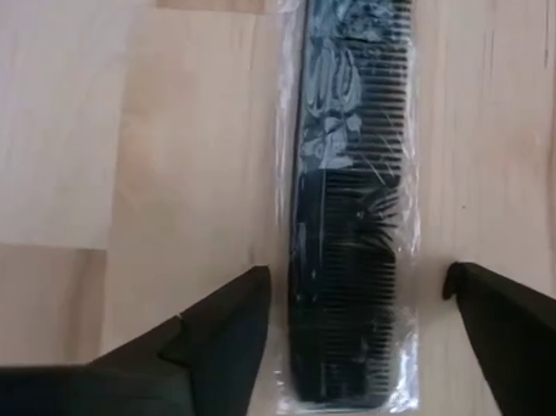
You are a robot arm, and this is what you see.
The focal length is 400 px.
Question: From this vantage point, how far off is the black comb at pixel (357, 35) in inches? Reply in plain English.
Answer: Depth: 3.8in.

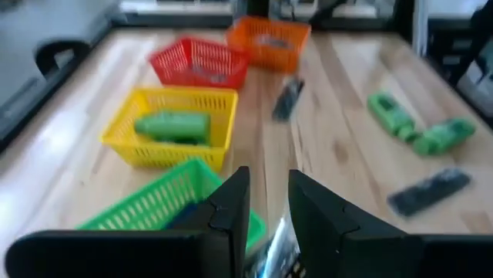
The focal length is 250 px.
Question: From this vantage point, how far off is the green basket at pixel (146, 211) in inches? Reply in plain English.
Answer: Depth: 11.4in.

